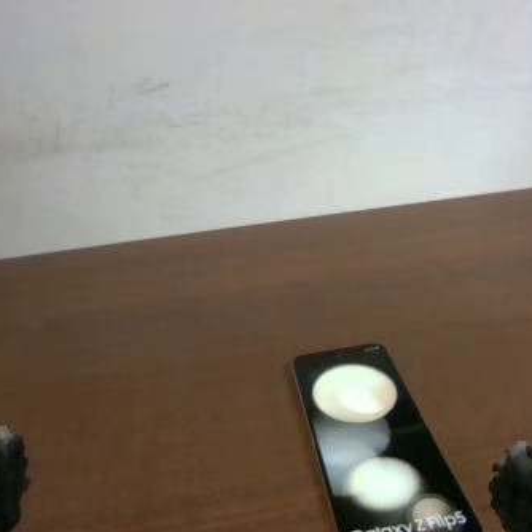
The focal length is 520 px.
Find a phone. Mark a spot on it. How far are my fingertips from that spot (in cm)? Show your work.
Where the fingertips would meet: at (266, 470), depth ≈ 9.5 cm
Phone: at (406, 520), depth ≈ 26.4 cm
Forward = object depth - fingertip depth = 26.4 - 9.5 = 16.9 cm
Right of the fingertips ≈ 7.0 cm
Down from the fingertips ≈ 8.6 cm
Total distance = √(forward² + right² + down²) = √(16.9² + 7.0² + 8.6²) = 20.2 cm
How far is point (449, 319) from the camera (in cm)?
42.1
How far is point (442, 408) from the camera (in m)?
0.338
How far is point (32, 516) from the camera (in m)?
0.296
